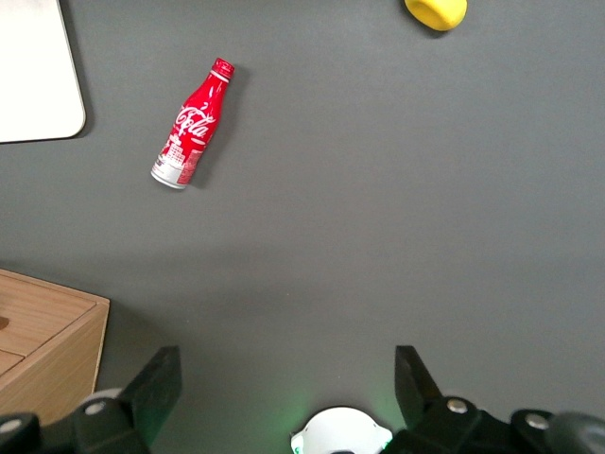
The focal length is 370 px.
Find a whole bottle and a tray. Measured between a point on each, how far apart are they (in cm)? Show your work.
Whole bottle: at (192, 123), depth ≈ 48.5 cm
Tray: at (33, 76), depth ≈ 51.5 cm
Difference across the image ≈ 25.0 cm
Depth difference = 51.5 - 48.5 = 3.0 cm
Straight-line distance = √(difference across the image² + depth difference²) = √(25.0² + 3.0²) = 25.2 cm
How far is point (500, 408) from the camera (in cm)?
65.4
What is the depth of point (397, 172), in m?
0.546
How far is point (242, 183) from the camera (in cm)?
55.4
